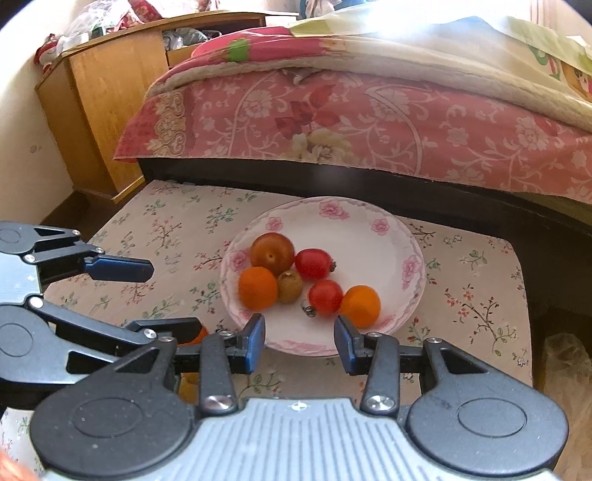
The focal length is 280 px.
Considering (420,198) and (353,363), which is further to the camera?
(420,198)

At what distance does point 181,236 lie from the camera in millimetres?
334

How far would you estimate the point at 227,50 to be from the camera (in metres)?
0.276

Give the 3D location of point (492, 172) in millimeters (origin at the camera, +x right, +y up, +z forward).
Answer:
(203, 88, 227)

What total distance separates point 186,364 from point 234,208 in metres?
0.298

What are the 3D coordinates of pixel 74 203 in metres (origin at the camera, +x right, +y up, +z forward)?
(-0.978, 0.231, 0.894)

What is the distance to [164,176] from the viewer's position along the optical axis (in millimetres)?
438

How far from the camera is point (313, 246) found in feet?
0.934

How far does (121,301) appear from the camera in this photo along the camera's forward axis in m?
0.267

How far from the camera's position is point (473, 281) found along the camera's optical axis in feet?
0.763

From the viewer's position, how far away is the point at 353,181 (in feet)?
1.024

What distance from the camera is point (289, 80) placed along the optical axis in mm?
282

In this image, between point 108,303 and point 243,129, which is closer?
point 108,303

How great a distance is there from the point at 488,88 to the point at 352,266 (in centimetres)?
24.1

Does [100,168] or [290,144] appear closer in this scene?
[290,144]

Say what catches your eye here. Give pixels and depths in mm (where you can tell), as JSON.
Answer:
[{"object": "kiwi", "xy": [289, 286], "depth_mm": 228}, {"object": "pink floral quilt", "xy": [370, 122], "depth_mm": 268}, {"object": "wooden cabinet", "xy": [104, 93], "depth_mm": 542}, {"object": "white floral plate", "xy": [355, 229], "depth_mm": 285}, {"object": "plastic bag", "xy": [566, 363]}]

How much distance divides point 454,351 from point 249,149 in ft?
1.110

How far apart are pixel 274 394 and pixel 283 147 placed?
273 mm
